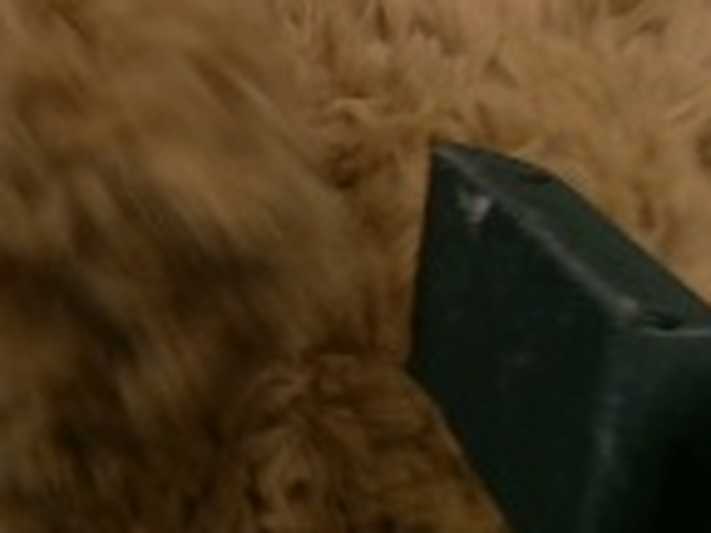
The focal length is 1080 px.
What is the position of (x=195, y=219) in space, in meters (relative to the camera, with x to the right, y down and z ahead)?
(-0.017, -0.005, 0.112)

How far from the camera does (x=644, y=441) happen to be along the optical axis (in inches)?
3.11

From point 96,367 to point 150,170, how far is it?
27 mm

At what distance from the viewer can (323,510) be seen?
0.131 meters

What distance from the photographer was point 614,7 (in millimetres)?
170

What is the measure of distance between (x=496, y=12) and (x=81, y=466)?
0.086 m

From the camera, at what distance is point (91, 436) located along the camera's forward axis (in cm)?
12.8

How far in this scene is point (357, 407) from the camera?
13.2 cm

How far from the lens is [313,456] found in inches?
5.18

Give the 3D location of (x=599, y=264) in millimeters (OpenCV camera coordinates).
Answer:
(17, 0, 85)

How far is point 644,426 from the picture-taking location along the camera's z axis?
0.258ft

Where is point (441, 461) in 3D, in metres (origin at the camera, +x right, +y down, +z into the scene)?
(0.009, 0.022, 0.130)

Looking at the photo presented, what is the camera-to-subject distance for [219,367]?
12.6cm

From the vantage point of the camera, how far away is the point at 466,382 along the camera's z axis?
10.0cm
